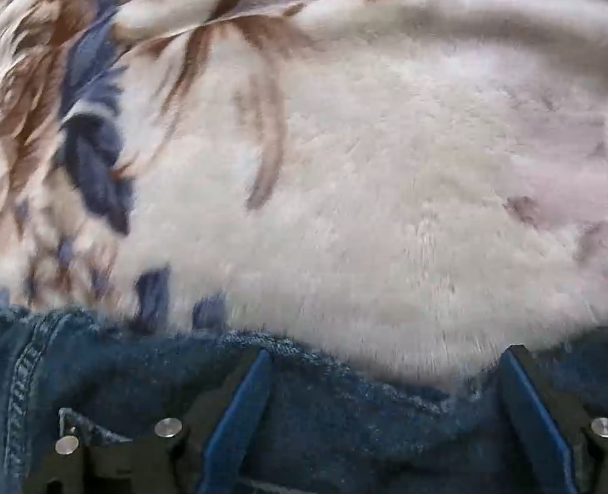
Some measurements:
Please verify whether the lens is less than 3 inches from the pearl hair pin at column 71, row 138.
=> No pearl hair pin visible
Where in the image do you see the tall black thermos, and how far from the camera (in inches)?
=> No tall black thermos in view
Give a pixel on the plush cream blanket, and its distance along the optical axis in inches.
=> column 411, row 174, 4 inches
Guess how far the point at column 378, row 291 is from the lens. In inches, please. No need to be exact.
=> 4 inches
